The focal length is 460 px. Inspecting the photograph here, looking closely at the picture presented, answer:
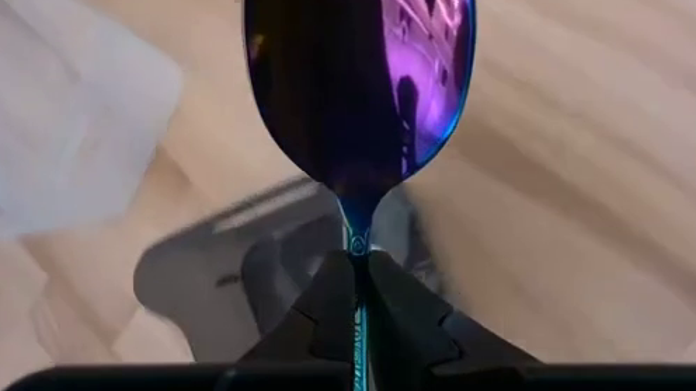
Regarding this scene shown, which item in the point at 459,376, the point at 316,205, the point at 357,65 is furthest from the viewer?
the point at 316,205

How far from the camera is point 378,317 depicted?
0.09m

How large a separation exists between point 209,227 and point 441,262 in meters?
0.15

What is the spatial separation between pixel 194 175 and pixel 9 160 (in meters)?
0.18

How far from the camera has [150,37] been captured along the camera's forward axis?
0.31 metres

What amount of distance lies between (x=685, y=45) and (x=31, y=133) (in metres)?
0.43

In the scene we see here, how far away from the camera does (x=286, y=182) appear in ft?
0.93

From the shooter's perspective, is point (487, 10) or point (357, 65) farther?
point (487, 10)

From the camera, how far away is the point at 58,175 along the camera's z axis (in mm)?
337

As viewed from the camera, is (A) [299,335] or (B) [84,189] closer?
(A) [299,335]

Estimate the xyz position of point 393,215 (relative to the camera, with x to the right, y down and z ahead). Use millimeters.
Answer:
(26, 11, 264)

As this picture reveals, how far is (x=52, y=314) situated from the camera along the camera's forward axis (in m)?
0.34

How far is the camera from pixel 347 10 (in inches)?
3.70

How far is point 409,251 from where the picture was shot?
0.855ft

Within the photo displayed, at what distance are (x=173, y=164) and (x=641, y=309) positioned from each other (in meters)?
0.28

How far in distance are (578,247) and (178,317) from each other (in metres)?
0.25

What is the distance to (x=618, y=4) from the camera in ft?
0.77

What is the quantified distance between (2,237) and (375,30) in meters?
0.40

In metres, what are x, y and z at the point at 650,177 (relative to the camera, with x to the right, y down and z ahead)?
(0.148, -0.009, 0.229)

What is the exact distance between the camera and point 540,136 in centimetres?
24.3

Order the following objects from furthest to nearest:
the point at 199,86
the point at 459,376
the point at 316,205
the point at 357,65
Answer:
the point at 199,86
the point at 316,205
the point at 357,65
the point at 459,376

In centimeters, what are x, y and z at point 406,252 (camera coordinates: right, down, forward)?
(3.3, 3.3, 26.1)

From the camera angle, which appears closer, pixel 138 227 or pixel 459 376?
pixel 459 376
